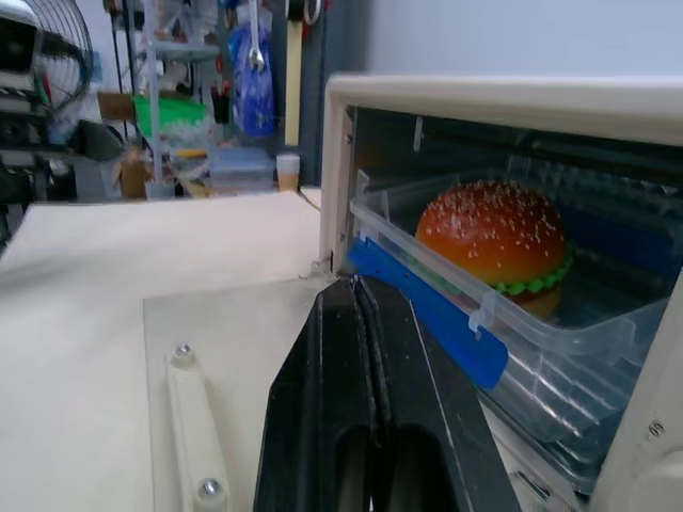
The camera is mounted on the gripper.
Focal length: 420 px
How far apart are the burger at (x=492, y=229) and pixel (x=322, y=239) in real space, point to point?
141 millimetres
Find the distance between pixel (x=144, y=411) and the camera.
251 millimetres
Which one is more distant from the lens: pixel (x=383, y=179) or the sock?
This photo doesn't show any sock.
